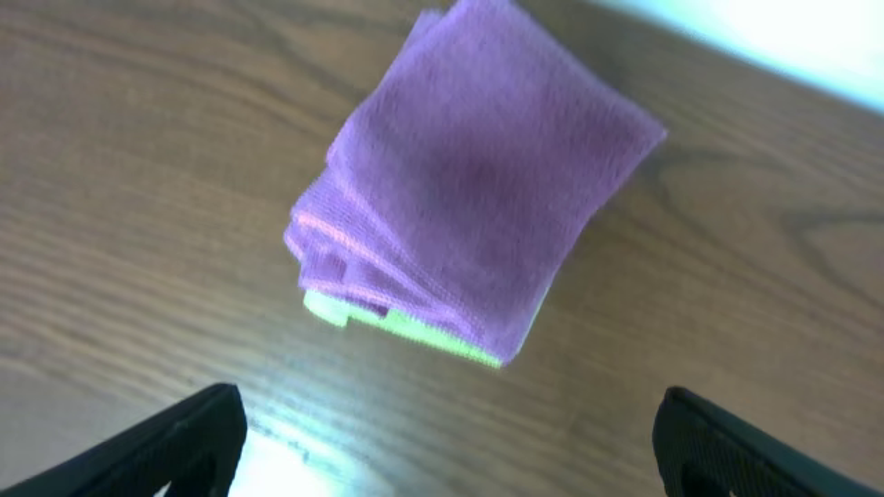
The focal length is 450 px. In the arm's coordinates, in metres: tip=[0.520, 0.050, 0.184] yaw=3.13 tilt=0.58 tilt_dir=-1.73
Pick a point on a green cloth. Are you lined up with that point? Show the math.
Green cloth: pixel (401, 325)
Spot straight below the gripper: (413, 340)
Gap right in the image ≈ -0.008 m
Gap up in the image ≈ 0.010 m
Image right, in the arm's axes = (cos(yaw), sin(yaw)) = (cos(3.13), sin(3.13)) = (-1.000, 0.012)
Image up, in the arm's axes = (-sin(yaw), cos(yaw)) = (-0.012, -1.000)
Move = gap right * image right + gap up * image up = -0.008 * (-1.000, 0.012) + 0.010 * (-0.012, -1.000) = (0.008, -0.010) m
Goal = tip + move = (0.520, 0.050) + (0.008, -0.010) = (0.528, 0.040) m
Distance to move = sqrt(0.008^2 + (-0.010)^2) = 0.013 m
Lined up (within 0.02 m)? 0.013 < 0.02, so yes
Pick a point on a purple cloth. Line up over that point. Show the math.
Purple cloth: pixel (492, 142)
Spot straight below the gripper: (413, 340)
Gap right in the image ≈ 0.036 m
Gap up in the image ≈ 0.102 m
Image right, in the arm's axes = (cos(yaw), sin(yaw)) = (cos(3.13), sin(3.13)) = (-1.000, 0.012)
Image up, in the arm's axes = (-sin(yaw), cos(yaw)) = (-0.012, -1.000)
Move = gap right * image right + gap up * image up = 0.036 * (-1.000, 0.012) + 0.102 * (-0.012, -1.000) = (-0.037, -0.102) m
Goal = tip + move = (0.520, 0.050) + (-0.037, -0.102) = (0.483, -0.052) m
Distance to move = sqrt((-0.037)^2 + (-0.102)^2) = 0.109 m
Already lined up (within 0.02 m)? 0.109 >= 0.02, so no
